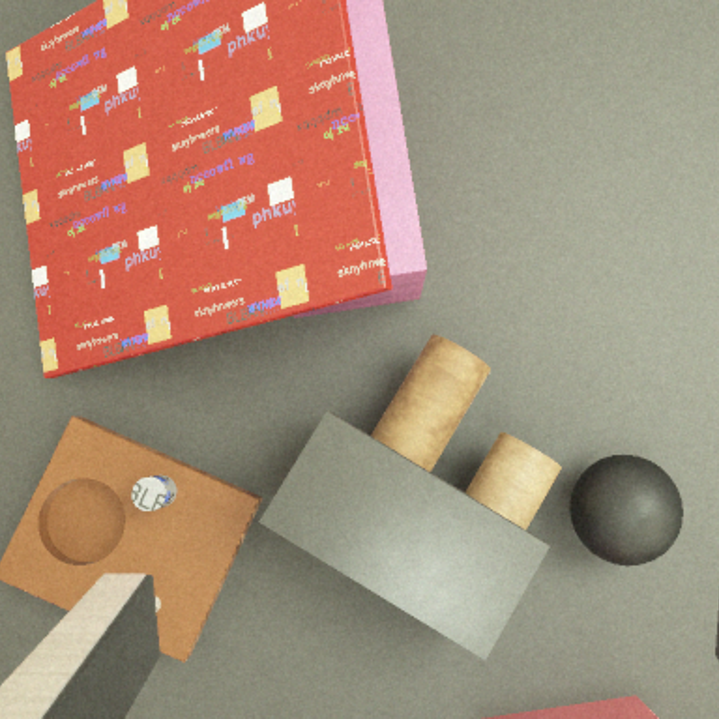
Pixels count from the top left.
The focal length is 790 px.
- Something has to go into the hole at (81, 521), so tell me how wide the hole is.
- Approximately 1.3 inches.
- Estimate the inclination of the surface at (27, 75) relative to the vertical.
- Approximately 60 degrees.
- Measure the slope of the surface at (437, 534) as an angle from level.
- Approximately 0 degrees.
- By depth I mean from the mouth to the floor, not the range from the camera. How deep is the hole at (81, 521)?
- Approximately 0.3 inches.
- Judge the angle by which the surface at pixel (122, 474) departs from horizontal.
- Approximately 0 degrees.
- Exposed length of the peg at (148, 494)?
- Approximately 0.6 inches.
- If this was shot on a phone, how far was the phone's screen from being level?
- Approximately 6 degrees.
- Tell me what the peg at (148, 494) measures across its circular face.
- Approximately 0.5 inches.
